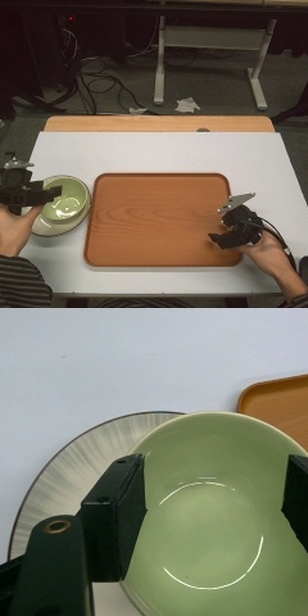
Operator: What distance is the pale plate located at (60, 475) from the camera at? Tell me briefly.
Robot: The z-distance from the camera to the pale plate located at (60, 475) is 7.7 inches.
Operator: Work out how far the spot at pixel (100, 544) is from the camera's viewpoint. Tell me briefly.
Robot: The distance from the camera to the spot at pixel (100, 544) is 3.0 inches.
Operator: What distance separates the spot at pixel (243, 445) from the camera? Tell me briefly.
Robot: The spot at pixel (243, 445) lies at roughly 6.8 inches from the camera.
